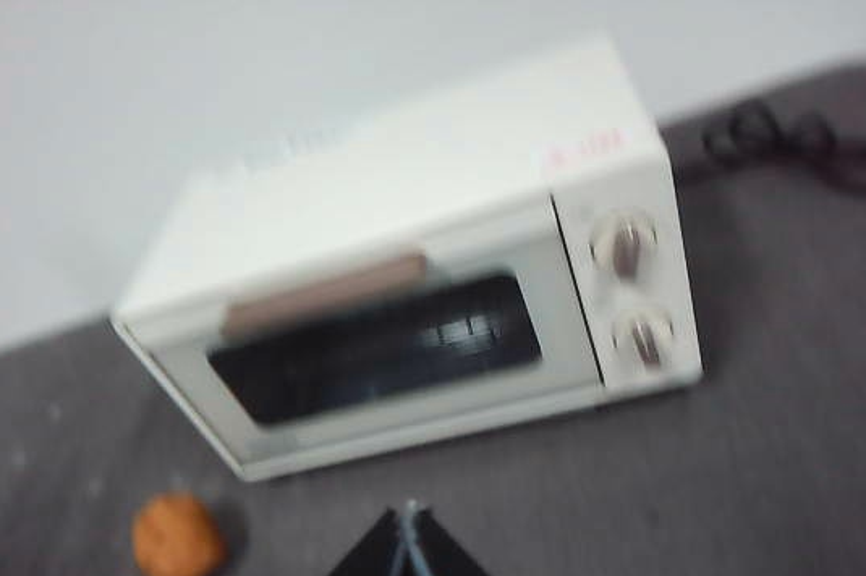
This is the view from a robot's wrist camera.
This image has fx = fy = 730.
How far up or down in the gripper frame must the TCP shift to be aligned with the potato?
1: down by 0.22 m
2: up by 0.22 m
1
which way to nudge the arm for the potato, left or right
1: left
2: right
1
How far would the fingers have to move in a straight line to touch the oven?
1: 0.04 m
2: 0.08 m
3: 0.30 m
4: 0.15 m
3
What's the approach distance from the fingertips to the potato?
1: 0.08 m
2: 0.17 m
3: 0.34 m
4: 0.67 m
3
